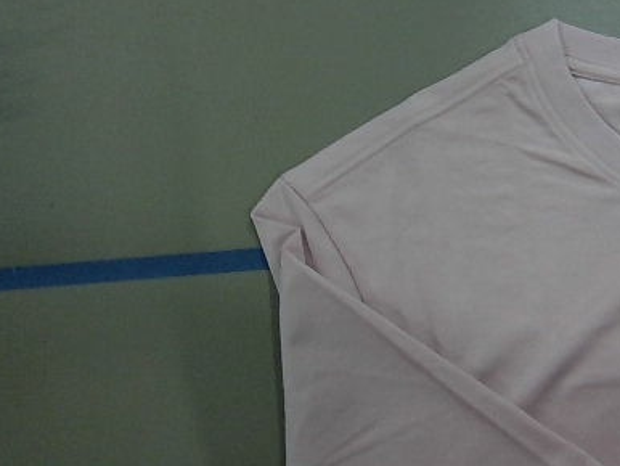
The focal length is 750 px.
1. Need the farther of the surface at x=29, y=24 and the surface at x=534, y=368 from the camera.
surface at x=29, y=24
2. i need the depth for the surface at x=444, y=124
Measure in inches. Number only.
13.5
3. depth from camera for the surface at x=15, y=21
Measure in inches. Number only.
14.6
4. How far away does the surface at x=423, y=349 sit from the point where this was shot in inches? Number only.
12.6
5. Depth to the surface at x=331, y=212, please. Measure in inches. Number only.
13.2
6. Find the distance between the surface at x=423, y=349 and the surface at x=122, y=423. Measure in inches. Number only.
5.1
